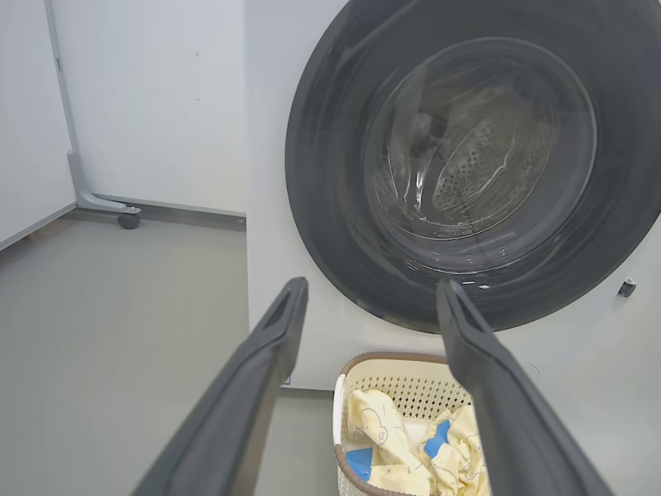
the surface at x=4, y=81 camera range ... 79.4 centimetres
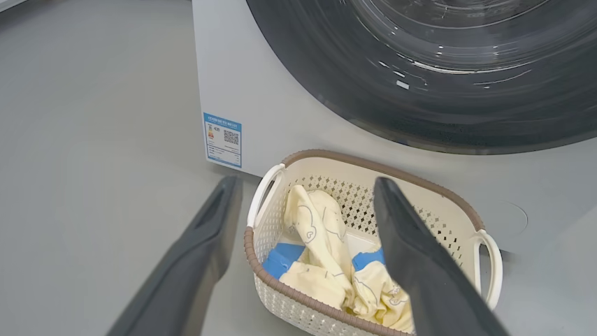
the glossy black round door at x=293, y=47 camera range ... 38.1 centimetres
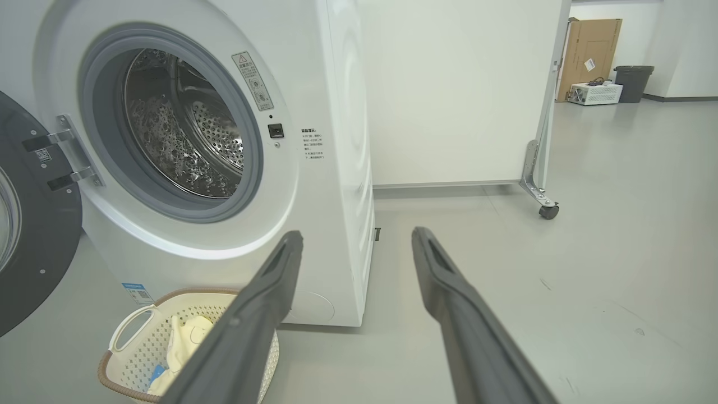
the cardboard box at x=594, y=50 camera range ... 222.0 centimetres
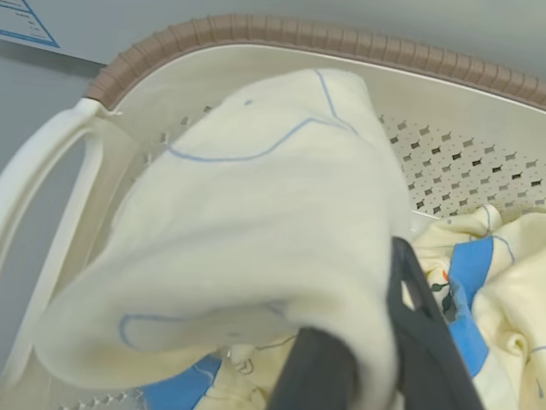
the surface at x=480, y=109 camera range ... 20.7 centimetres
